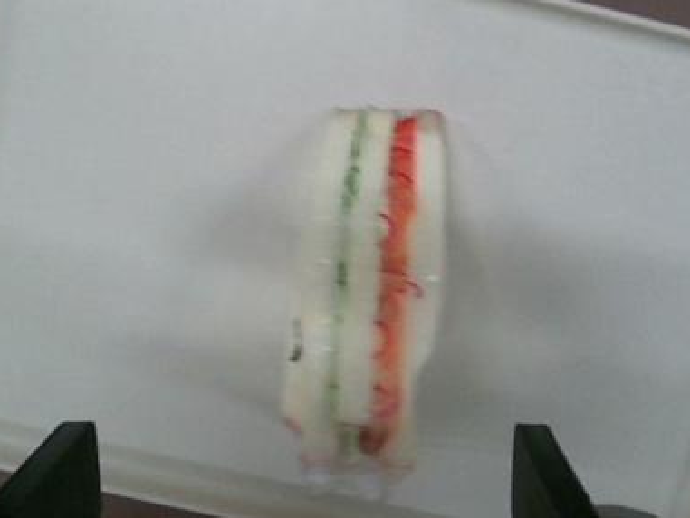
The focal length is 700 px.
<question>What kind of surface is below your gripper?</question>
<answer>A smooth, white, tray-like surface</answer>
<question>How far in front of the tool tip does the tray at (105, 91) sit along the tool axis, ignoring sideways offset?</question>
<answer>6.2 inches.</answer>
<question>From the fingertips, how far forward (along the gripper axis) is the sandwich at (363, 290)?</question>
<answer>3.9 inches.</answer>
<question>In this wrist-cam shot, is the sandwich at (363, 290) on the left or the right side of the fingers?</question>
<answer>Right.</answer>
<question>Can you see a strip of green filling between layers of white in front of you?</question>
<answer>Yes, there is.</answer>
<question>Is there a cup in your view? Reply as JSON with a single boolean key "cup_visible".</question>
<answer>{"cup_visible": false}</answer>
